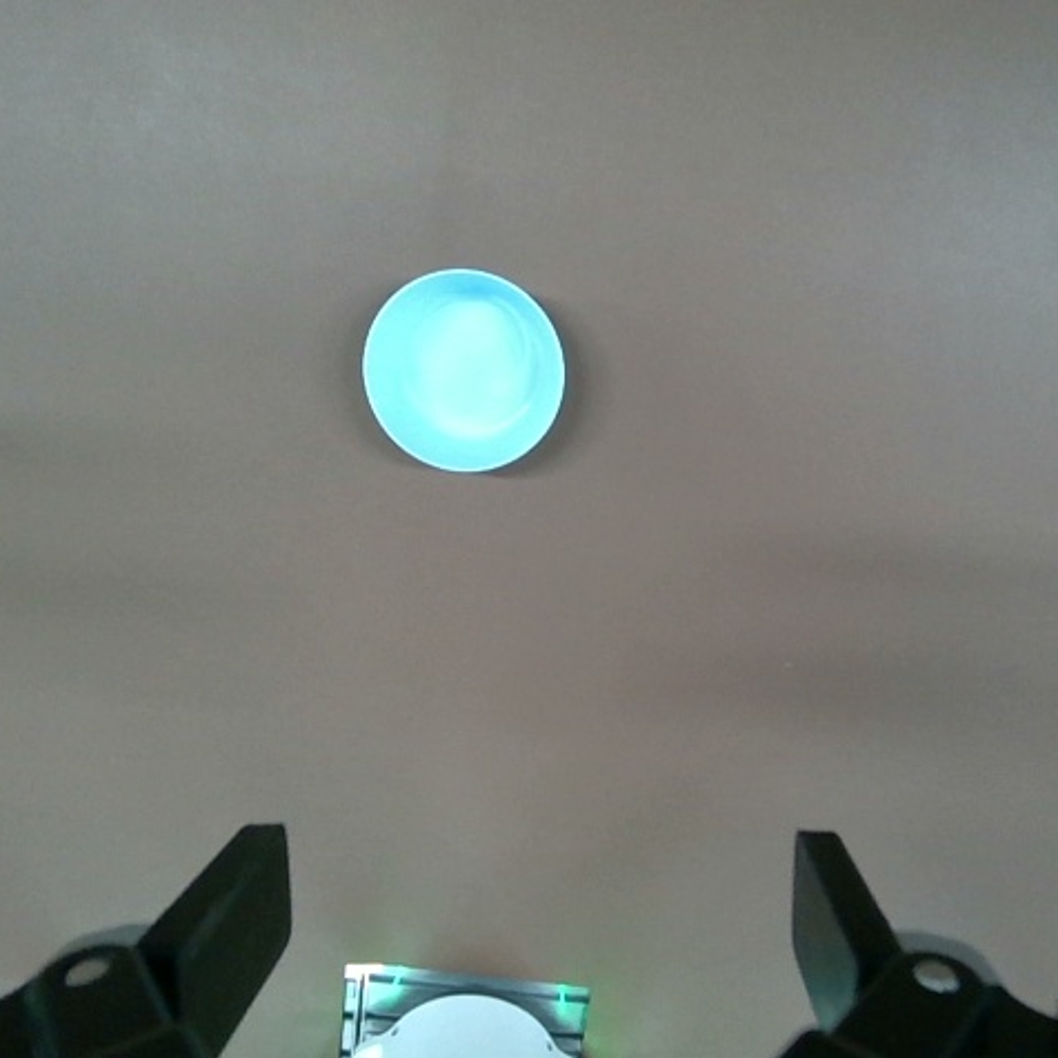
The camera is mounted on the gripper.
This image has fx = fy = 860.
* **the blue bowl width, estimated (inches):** 4.7
